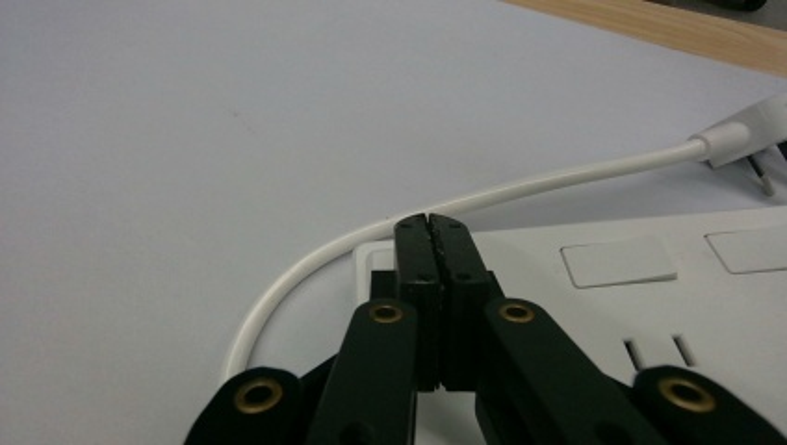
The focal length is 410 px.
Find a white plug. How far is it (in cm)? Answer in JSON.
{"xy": [752, 130], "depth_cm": 14.7}
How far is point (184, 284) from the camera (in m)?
0.15
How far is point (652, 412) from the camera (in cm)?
5.2
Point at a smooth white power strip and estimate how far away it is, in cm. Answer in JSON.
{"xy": [659, 290], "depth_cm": 11.0}
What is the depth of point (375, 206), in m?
0.16
